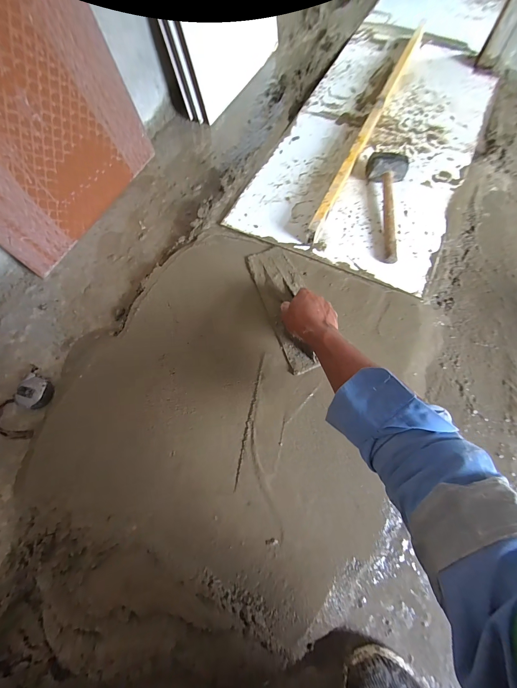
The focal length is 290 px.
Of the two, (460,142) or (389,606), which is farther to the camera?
(460,142)

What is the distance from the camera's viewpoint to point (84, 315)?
664 millimetres

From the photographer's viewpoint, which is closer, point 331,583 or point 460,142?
point 331,583

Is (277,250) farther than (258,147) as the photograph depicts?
No

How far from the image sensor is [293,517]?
46.3 centimetres

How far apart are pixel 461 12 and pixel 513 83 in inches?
15.80

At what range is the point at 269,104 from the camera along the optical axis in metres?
0.90

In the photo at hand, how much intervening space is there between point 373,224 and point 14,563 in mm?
945

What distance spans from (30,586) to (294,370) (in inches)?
21.31

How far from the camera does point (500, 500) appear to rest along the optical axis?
21.1 centimetres

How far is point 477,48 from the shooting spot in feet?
3.01

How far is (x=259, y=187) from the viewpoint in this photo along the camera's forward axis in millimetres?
737

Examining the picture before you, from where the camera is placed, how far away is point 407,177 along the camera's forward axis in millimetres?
736

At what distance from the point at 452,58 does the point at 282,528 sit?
1.41 metres

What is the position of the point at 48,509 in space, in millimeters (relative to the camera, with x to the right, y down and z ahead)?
(-348, 274, 477)

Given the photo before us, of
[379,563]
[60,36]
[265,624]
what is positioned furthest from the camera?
[60,36]

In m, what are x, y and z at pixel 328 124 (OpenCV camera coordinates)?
(0.198, -0.623, 0.817)

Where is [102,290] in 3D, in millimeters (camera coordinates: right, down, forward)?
(-371, -127, 685)

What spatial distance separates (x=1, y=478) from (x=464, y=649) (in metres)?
0.70

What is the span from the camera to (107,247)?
0.74 metres

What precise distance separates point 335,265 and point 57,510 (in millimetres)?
698

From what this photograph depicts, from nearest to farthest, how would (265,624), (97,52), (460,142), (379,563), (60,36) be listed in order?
1. (265,624)
2. (379,563)
3. (60,36)
4. (97,52)
5. (460,142)

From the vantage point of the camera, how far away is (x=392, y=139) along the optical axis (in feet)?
2.58
